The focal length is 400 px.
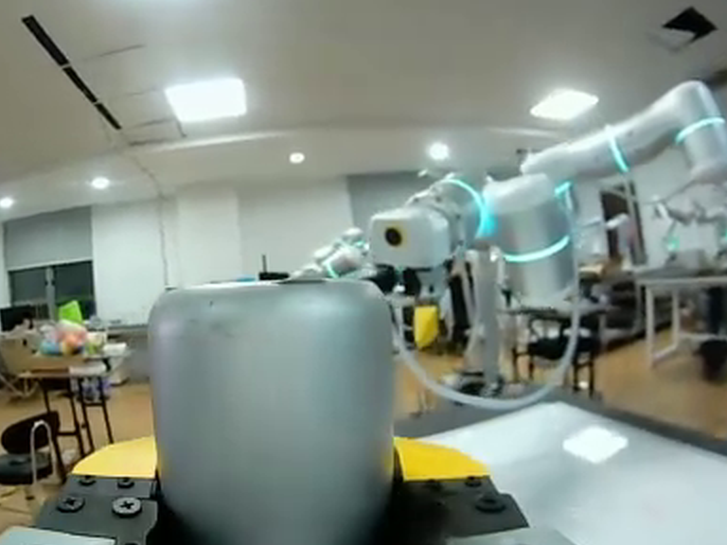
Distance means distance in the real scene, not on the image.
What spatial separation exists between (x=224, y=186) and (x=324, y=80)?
2.575 m

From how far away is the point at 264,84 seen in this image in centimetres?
283.0

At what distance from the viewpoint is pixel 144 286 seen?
4.654m

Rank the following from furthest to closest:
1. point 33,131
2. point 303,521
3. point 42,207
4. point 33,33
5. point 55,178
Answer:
point 42,207, point 55,178, point 33,131, point 33,33, point 303,521

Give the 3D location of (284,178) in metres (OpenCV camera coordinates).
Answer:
(-1.033, -1.264, 5.216)

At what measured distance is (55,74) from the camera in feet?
6.029

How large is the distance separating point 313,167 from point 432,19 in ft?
9.642

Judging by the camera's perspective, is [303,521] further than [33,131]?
No

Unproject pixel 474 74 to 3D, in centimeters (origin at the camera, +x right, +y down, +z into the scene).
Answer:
(104.5, -171.7, 315.9)

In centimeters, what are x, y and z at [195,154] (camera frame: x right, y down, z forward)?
(-170.2, -124.4, 377.1)

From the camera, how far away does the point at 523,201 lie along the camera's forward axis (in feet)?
1.655

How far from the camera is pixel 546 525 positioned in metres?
0.326

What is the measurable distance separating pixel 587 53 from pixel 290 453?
3.889 m

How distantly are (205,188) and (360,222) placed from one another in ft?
7.019

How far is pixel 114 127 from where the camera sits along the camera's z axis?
2853 mm

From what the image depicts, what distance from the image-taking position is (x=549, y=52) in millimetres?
2760

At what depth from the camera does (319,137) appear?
399.0 centimetres

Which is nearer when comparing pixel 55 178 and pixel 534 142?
pixel 55 178

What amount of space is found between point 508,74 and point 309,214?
312.1 cm

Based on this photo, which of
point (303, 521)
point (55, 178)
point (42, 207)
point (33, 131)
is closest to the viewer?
point (303, 521)

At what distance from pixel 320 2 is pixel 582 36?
2.125 meters

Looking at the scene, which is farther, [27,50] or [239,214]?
[239,214]

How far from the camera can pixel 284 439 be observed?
0.218ft
